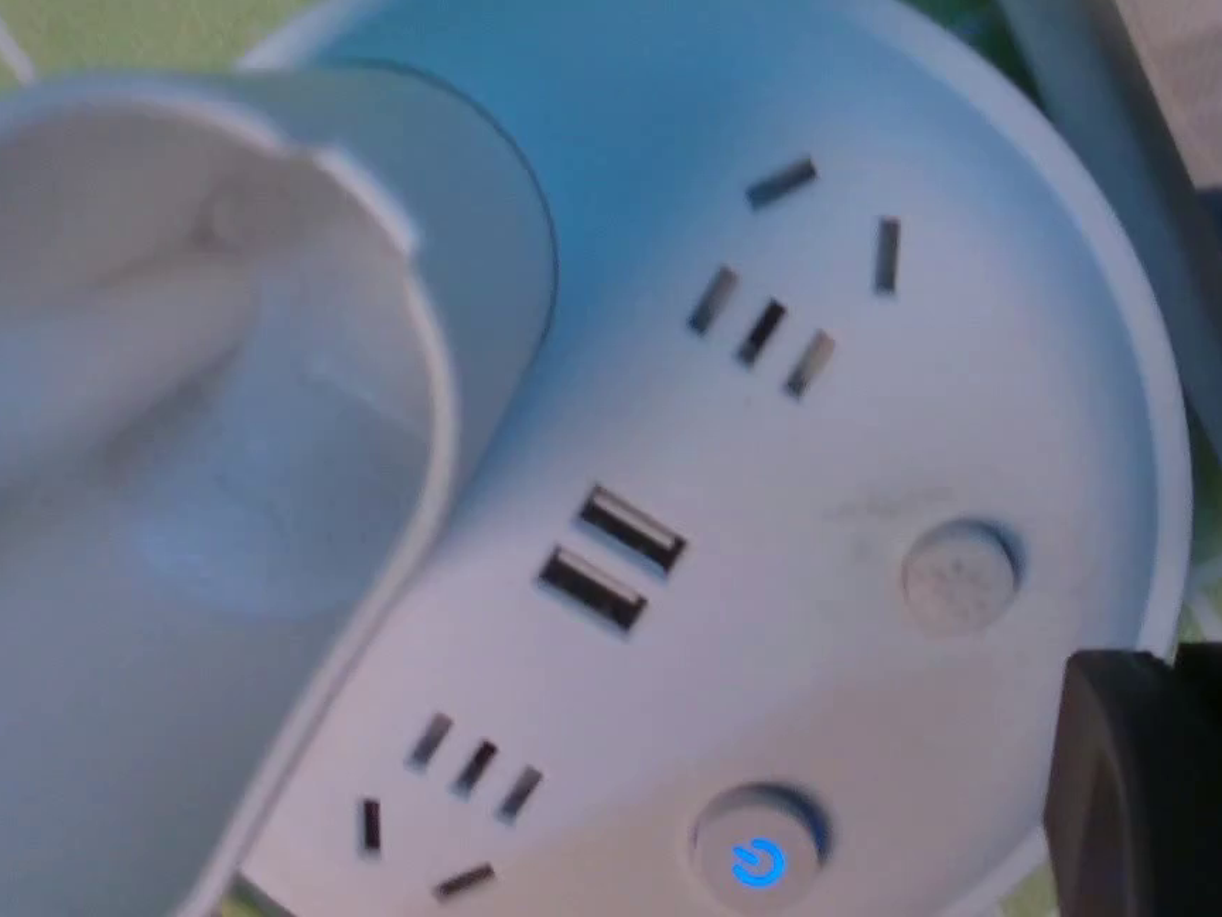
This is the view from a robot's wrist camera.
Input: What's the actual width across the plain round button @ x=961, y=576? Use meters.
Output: Roughly 0.012 m
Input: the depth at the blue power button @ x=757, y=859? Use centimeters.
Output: Roughly 15.5 cm
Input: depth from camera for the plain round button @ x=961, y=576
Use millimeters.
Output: Roughly 143 mm
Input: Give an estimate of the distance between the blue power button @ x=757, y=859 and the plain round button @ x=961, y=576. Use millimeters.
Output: Roughly 44 mm
